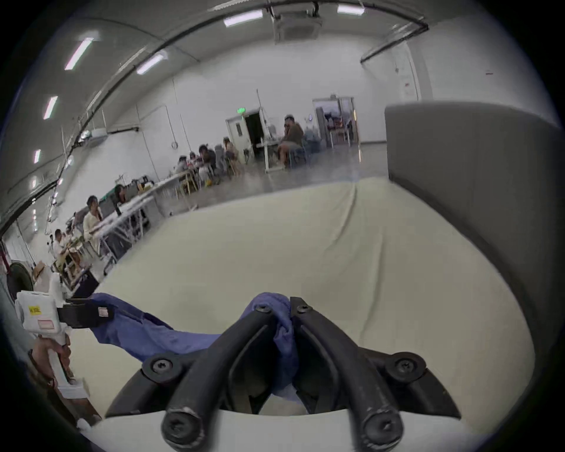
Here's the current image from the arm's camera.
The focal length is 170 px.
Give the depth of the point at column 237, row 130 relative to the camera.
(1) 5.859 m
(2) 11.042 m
(1)
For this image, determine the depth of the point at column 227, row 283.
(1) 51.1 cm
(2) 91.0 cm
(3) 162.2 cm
(1)
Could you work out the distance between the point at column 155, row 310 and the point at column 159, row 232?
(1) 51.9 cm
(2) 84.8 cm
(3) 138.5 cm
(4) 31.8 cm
(2)
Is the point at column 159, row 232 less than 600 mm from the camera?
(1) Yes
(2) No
(2)
